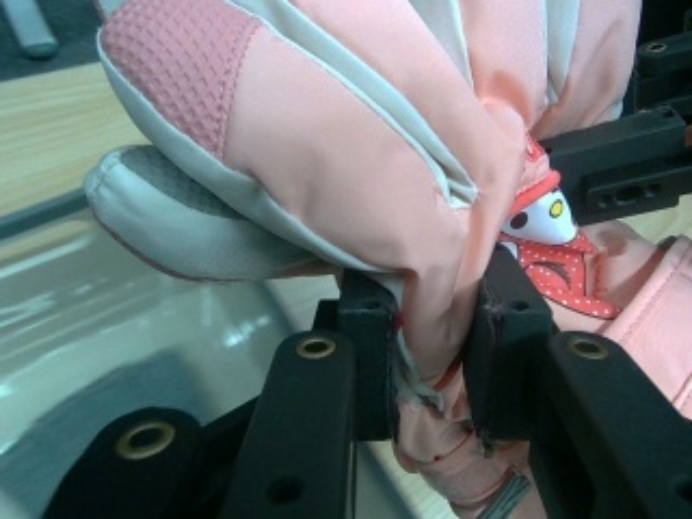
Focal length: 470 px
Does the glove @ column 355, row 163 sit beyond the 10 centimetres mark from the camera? No.
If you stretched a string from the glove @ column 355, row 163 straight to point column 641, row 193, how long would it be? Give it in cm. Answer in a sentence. The segment joining the glove @ column 355, row 163 and point column 641, row 193 has a length of 6.1 centimetres.
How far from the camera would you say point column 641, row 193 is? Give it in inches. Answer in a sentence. In this image, the depth of point column 641, row 193 is roughly 3.5 inches.
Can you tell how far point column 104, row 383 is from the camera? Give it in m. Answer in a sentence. The range from the camera to point column 104, row 383 is 0.269 metres.
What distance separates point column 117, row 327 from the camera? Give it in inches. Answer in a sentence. The camera is separated from point column 117, row 327 by 11.2 inches.
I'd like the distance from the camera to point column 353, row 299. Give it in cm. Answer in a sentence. In camera coordinates, point column 353, row 299 has a depth of 7.9 centimetres.
